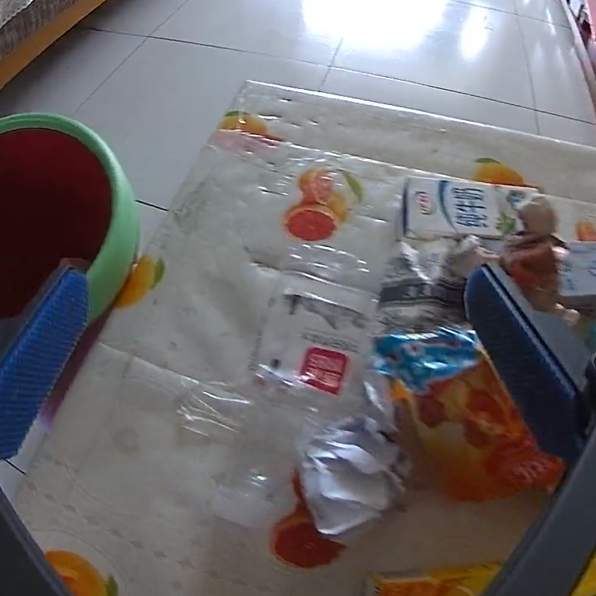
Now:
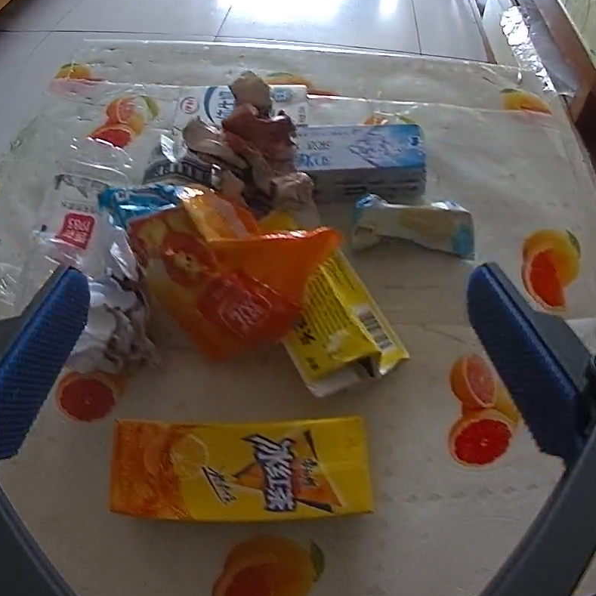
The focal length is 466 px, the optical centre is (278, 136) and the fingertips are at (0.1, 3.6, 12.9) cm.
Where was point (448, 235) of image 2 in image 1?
out of view
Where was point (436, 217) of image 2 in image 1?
out of view
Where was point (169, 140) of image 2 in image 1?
[412, 250]
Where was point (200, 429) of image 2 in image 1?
[469, 579]
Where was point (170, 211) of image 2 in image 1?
[471, 369]
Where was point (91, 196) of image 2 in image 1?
[345, 330]
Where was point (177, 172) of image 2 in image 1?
[434, 296]
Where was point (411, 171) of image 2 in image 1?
out of view
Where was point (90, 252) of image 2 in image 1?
[344, 399]
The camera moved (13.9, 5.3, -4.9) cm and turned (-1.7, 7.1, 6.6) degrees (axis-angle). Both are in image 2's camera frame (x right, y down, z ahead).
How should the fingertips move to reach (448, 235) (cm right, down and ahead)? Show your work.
Match in image 1: out of view, so can't triangulate
Estimated depth ≈ 30.4 cm
Right of the camera ≈ 11.8 cm
Down from the camera ≈ 6.9 cm
Offset = (right, down, depth) − fingertips = (11.8, 6.9, 30.4) − (0.1, 3.6, 12.9) = (11.7, 3.3, 17.5) cm
Between the fingers? no
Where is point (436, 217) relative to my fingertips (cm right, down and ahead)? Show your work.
Match in image 1: out of view, so can't triangulate
Estimated depth ≈ 30.3 cm
Right of the camera ≈ 10.8 cm
Down from the camera ≈ 5.6 cm
Offset = (right, down, depth) − fingertips = (10.8, 5.6, 30.3) − (0.1, 3.6, 12.9) = (10.7, 2.0, 17.4) cm
Between the fingers? no
